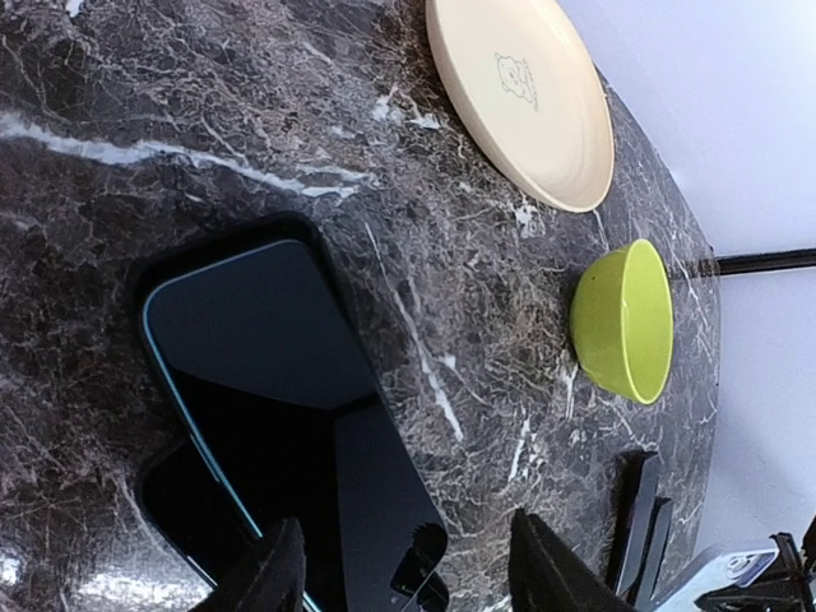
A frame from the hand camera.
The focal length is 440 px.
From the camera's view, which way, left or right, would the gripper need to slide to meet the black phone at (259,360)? left
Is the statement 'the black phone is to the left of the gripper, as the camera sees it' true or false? true
